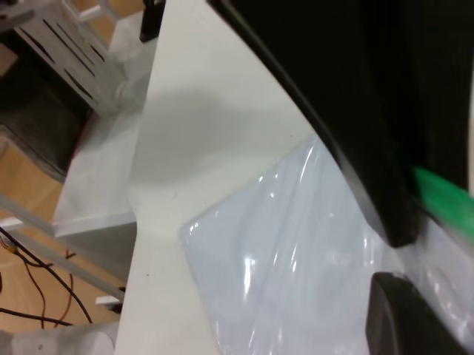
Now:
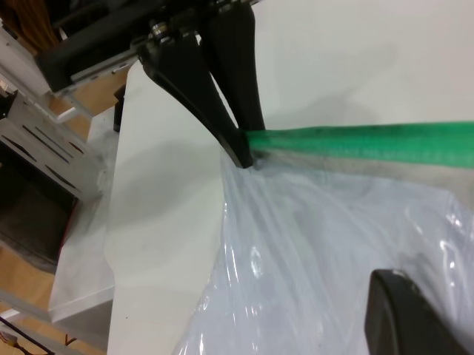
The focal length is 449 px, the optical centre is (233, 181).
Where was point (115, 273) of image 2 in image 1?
[145, 224]
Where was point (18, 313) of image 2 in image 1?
[20, 222]
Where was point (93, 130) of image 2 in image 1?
[117, 35]
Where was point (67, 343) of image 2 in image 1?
[67, 257]
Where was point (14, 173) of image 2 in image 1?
[29, 71]
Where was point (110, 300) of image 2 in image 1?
[119, 224]
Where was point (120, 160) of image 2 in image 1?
[159, 86]
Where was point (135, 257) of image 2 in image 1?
[170, 210]
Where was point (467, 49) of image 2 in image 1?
out of view
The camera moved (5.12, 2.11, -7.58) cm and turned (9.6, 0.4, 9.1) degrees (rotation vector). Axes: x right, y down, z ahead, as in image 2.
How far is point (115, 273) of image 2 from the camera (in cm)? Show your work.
Same point in image 1: (145, 224)
Lens distortion: small
Without the rotation = (145, 224) rotated by (-9.6, -0.4, -9.1) degrees = (153, 316)
Disparity in y = 316 - 273 = 43 px
Pixels from centre = 316 - 181 = 135 px
Depth = (focal length × move down - pixels from centre × move ahead) / disparity = (449 × 2.11 - 135 × (-7.58)) / 43 = (947.39 - (-1023.3)) / 43 = 1970.69 / 43 = 45.8 cm
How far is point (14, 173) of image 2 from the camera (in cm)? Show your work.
Same point in image 1: (29, 71)
Lens distortion: small
Without the rotation = (29, 71) rotated by (-9.6, -0.4, -9.1) degrees = (21, 181)
Disparity in y = 181 - 173 = 8 px, too small to triangulate
Depth by eye ≈ 108.7 cm
